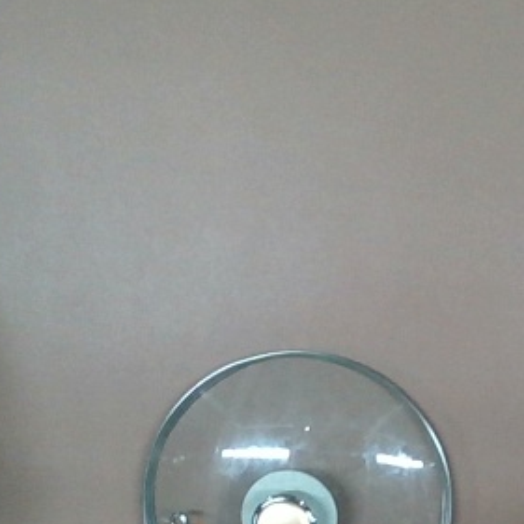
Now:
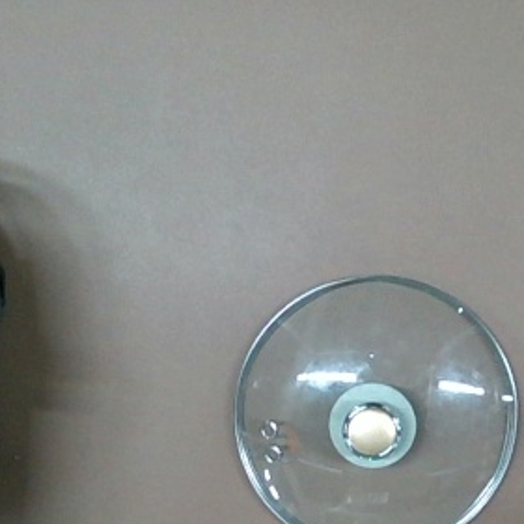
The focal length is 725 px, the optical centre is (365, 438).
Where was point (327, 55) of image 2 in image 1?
[228, 115]
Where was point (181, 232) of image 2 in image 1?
[79, 309]
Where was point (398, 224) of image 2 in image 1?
[313, 294]
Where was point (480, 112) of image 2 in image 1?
[396, 171]
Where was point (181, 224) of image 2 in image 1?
[79, 301]
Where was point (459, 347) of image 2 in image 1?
[385, 426]
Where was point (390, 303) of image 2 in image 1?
[308, 379]
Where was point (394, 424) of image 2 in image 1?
[307, 516]
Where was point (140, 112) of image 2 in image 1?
[31, 183]
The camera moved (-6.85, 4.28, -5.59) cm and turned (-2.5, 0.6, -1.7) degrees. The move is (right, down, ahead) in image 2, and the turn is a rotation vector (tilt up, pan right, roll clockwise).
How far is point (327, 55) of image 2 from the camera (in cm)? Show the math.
Match in image 1: (228, 115)
Lens distortion: small
Without the rotation = (228, 115) rotated by (2.5, -0.6, 1.7) degrees = (228, 71)
Disparity in x = 228 − 327 = -99 px
Pixels from centre = 228 − 365 = -137 px
Depth = (focal length × move right − pixels from centre × move ahead) / disparity = (725 × (-6.85) − (-137) × (-5.59)) / (-99) = (-4966.25 − 765.83) / (-99) = -5732.08 / (-99) = 57.9 cm
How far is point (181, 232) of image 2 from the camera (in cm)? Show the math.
Match in image 1: (79, 309)
Lens distortion: small
Without the rotation = (79, 309) rotated by (2.5, -0.6, 1.7) degrees = (72, 267)
Disparity in x = 72 − 181 = -109 px
Pixels from centre = 72 − 365 = -293 px
Depth = (focal length × move right − pixels from centre × move ahead) / disparity = (725 × (-6.85) − (-293) × (-5.59)) / (-109) = (-4966.25 − 1637.87) / (-109) = -6604.12 / (-109) = 60.6 cm
